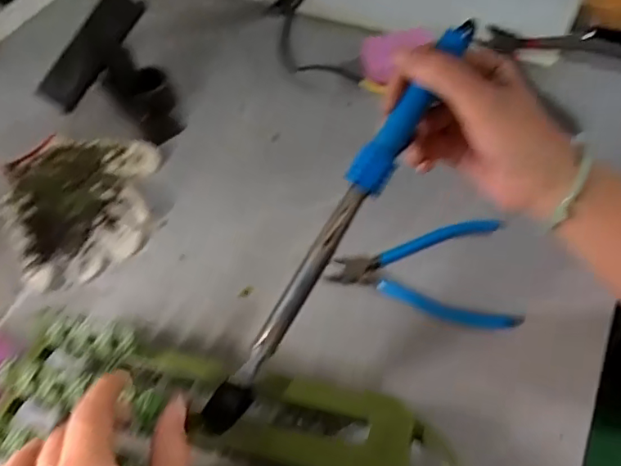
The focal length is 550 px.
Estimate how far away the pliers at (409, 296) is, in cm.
45.1
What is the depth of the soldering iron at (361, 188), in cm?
33.8
